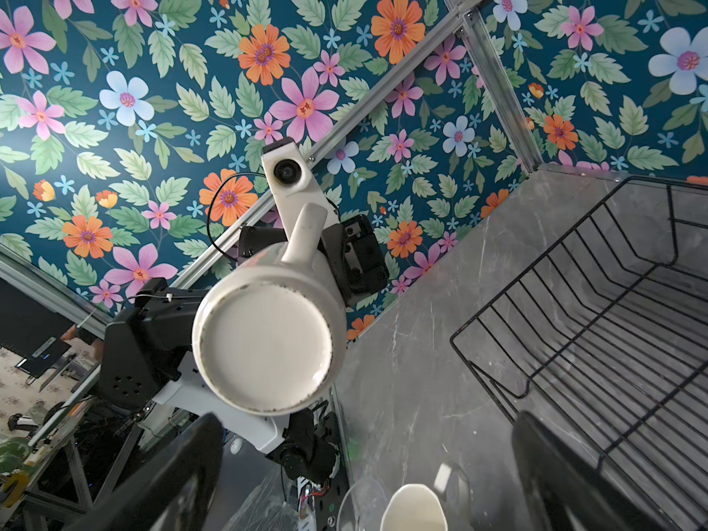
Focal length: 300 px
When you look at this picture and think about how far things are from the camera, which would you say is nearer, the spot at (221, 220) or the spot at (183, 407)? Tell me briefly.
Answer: The spot at (183, 407), by the look of it.
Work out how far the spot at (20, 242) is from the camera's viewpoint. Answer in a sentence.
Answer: I'd say 25.7 inches.
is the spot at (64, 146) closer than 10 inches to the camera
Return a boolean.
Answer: false
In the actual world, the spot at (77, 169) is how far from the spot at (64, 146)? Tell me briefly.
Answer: Best guess: 1.7 inches.
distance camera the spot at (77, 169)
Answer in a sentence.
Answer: The spot at (77, 169) sits about 24.4 inches away.
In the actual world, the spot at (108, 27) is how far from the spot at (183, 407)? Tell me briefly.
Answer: Roughly 25.4 inches in a straight line.
